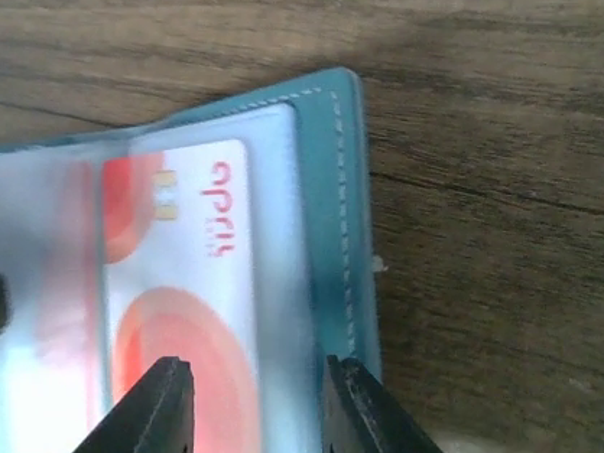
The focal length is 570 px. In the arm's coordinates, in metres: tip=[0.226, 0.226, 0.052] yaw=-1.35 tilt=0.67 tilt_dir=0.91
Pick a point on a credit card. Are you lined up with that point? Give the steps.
Credit card: at (179, 269)
Going straight down, the gripper lands at: (285, 375)
Gap right in the image ≈ -0.028 m
Gap up in the image ≈ 0.018 m
Image right, in the arm's axes = (cos(yaw), sin(yaw)) = (cos(-1.35), sin(-1.35)) = (0.219, -0.976)
Image up, in the arm's axes = (-sin(yaw), cos(yaw)) = (0.976, 0.219)
Move = gap right * image right + gap up * image up = -0.028 * (0.219, -0.976) + 0.018 * (0.976, 0.219) = (0.011, 0.031) m
Target = tip + move = (0.226, 0.226) + (0.011, 0.031) = (0.237, 0.257) m
Distance to move = sqrt(0.011^2 + 0.031^2) = 0.033 m
Lined up (within 0.02 m)? 0.033 >= 0.02, so no
